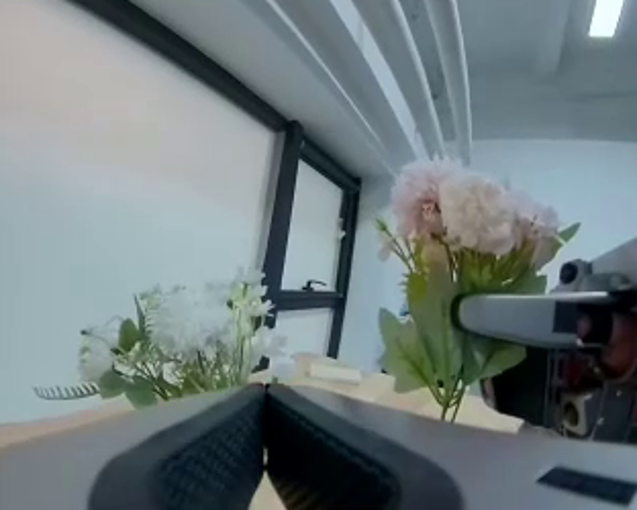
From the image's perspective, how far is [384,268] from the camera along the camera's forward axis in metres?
2.099

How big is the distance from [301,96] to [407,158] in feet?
4.188

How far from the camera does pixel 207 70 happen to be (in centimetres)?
95.0

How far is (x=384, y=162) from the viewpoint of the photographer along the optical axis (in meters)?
1.885

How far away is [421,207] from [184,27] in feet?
3.372

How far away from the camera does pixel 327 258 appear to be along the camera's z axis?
202.5 centimetres

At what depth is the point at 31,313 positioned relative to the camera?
23.34 inches

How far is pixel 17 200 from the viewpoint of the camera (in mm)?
533

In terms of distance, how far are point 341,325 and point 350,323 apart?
61 millimetres

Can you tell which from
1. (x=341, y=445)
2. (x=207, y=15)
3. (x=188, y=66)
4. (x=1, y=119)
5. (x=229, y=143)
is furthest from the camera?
(x=229, y=143)

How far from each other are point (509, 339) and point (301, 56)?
1.103 metres

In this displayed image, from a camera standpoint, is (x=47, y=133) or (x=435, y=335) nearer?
(x=435, y=335)

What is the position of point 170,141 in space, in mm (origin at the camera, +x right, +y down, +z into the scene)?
(-499, -390, 929)

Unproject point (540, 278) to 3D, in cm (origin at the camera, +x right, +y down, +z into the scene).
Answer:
(15.1, 1.7, 19.4)

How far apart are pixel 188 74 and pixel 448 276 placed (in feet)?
3.759

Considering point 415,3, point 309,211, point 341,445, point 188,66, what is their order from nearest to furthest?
1. point 341,445
2. point 188,66
3. point 309,211
4. point 415,3

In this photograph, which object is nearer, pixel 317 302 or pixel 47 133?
pixel 47 133

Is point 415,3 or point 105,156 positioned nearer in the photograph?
point 105,156

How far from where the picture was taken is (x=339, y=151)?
5.814 ft

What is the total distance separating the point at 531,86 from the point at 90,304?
3.910m

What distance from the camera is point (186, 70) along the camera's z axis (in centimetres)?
93.1

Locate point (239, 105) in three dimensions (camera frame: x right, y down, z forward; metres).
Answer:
(-0.318, -0.638, 1.181)

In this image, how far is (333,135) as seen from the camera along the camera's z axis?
1560mm
